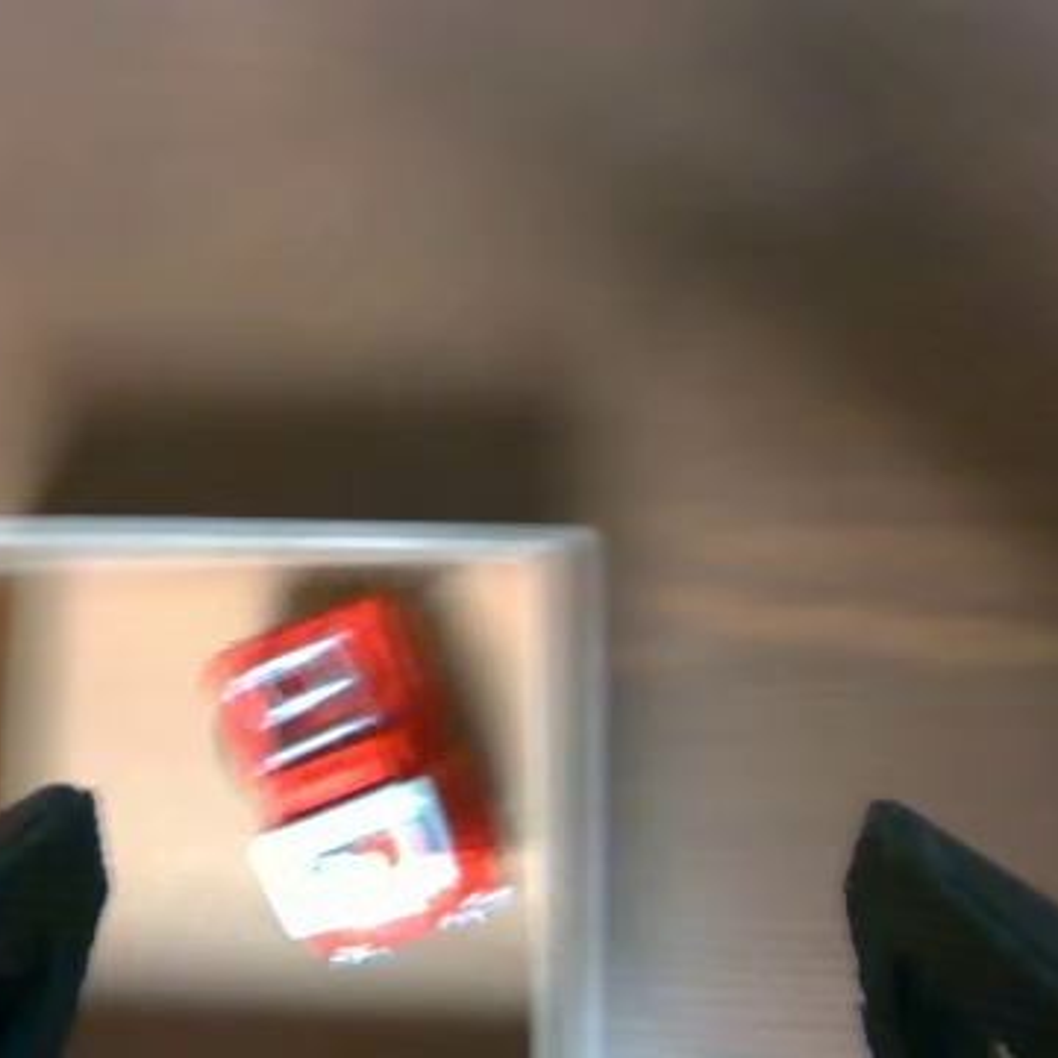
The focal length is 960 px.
> How wide do my fingers need to spread to hold the red car?
5.4 cm.
> how far away is the red car from the camera in this shot
23.0 cm.
> What is the true length of the red car, not its size in pixels?
8.4 cm.
